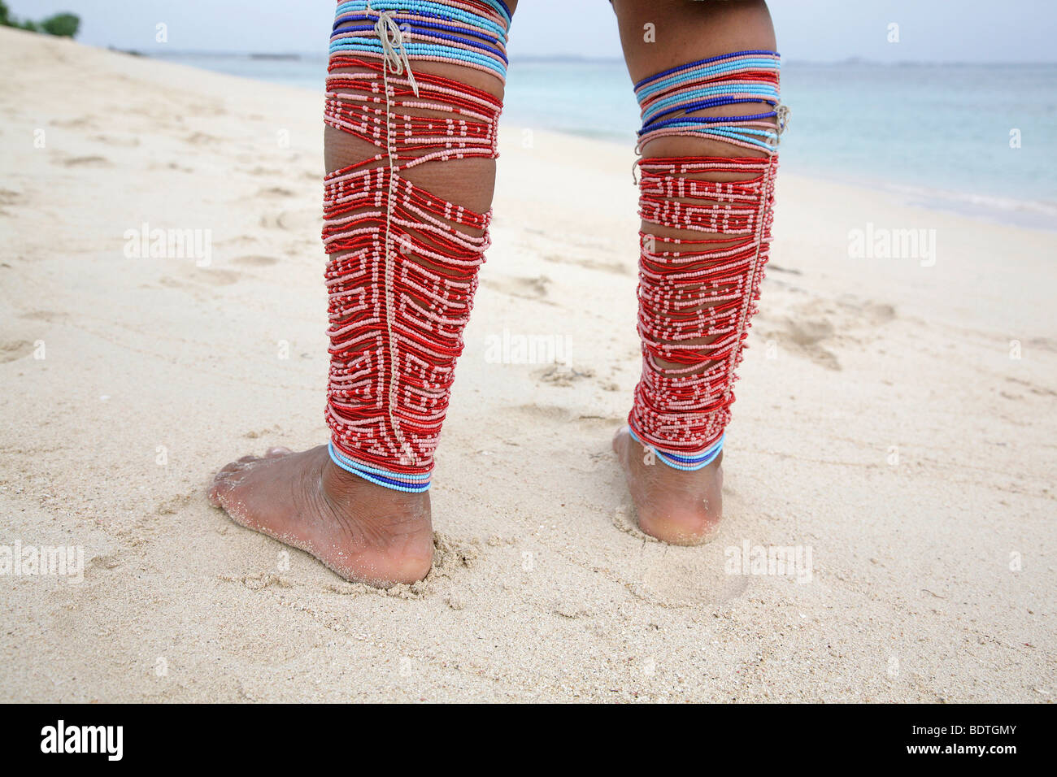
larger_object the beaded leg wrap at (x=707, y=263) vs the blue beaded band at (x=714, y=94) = The beaded leg wrap
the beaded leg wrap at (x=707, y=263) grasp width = 0.088 m
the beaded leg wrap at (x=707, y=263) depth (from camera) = 0.659 m
